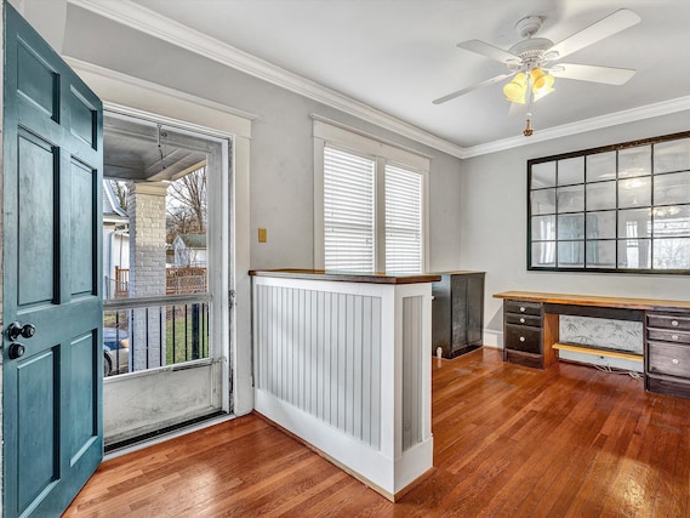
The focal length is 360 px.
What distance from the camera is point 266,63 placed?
9.19ft

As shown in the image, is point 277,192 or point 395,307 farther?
point 277,192

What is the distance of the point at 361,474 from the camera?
196cm

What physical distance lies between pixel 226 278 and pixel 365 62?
1.97 metres

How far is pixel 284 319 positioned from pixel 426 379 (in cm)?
104

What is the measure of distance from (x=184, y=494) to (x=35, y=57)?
212 centimetres

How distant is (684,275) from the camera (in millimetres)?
3437

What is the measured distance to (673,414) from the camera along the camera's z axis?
2753 mm

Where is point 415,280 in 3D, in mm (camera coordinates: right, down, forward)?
(365, 112, 1858)

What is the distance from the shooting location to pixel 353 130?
140 inches

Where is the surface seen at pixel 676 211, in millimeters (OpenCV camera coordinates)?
(3260, -466, 3481)

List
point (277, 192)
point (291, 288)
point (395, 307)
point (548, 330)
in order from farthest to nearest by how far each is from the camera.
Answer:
point (548, 330) > point (277, 192) > point (291, 288) > point (395, 307)

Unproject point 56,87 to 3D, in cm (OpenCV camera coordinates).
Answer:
(-132, -78, 169)

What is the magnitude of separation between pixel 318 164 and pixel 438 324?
2.37 metres

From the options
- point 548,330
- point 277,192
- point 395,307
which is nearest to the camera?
point 395,307

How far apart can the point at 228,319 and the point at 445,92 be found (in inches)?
108

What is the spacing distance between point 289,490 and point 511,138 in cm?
451

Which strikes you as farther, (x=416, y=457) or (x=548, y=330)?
(x=548, y=330)

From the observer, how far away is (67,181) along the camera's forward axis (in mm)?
1780

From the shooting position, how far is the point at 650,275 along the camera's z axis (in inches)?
143

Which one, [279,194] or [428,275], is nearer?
[428,275]

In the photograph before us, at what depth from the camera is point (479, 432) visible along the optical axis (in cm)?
249

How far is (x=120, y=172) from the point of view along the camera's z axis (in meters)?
2.40
